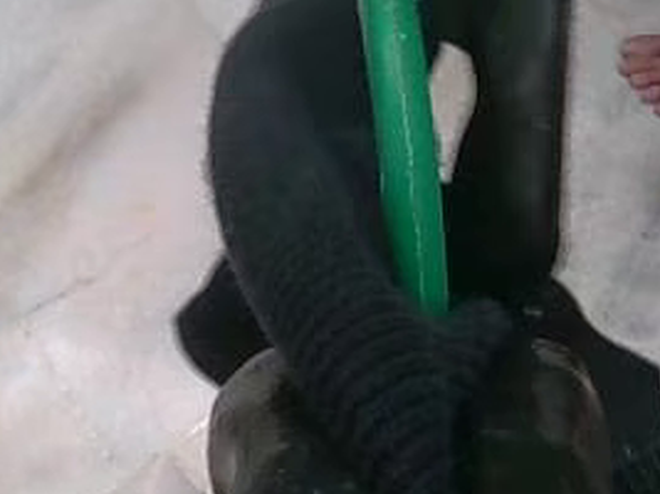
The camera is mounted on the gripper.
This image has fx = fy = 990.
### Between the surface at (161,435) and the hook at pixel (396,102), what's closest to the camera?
The hook at pixel (396,102).

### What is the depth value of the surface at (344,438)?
Around 6.9 cm.

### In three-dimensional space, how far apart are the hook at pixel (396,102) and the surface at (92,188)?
Around 86.1 cm.

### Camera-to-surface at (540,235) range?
Around 10.8 cm.

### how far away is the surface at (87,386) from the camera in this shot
Around 84.1 cm.

